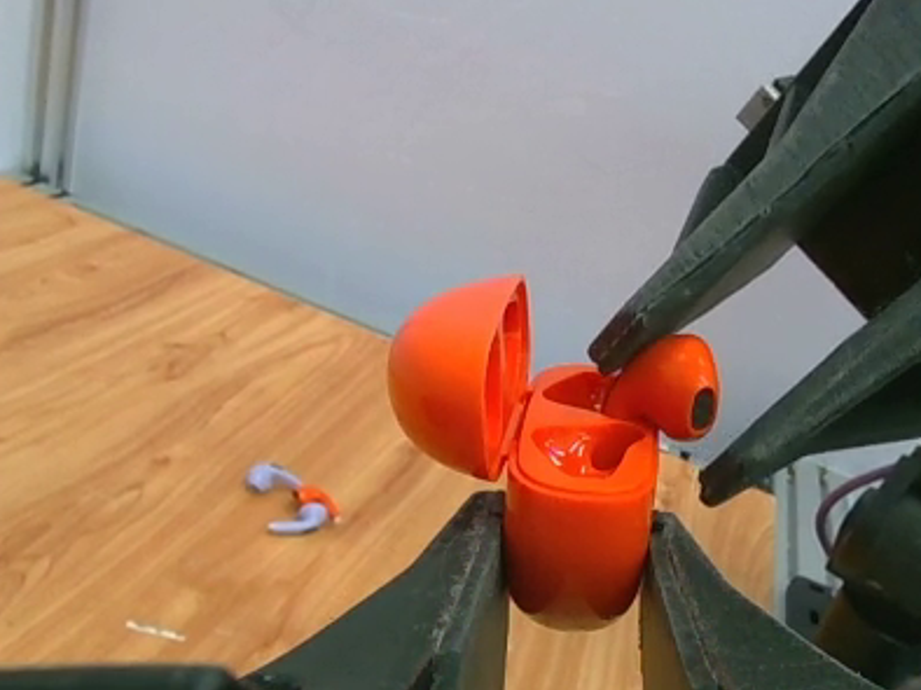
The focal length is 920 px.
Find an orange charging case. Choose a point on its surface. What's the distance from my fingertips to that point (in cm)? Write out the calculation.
Where the fingertips would meet: at (573, 522), depth ≈ 14.9 cm
Orange charging case: at (571, 436), depth ≈ 12.7 cm
Ahead = object depth − fingertip depth = 12.7 − 14.9 = -2.2 cm
Right of the fingertips ≈ 0.0 cm
Down from the fingertips ≈ -1.5 cm
Total distance = √(ahead² + right² + down²) = √((-2.2)² + 0.0² + (-1.5)²) = 2.7 cm
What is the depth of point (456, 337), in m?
0.119
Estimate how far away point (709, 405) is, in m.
0.136
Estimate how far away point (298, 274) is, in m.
0.857
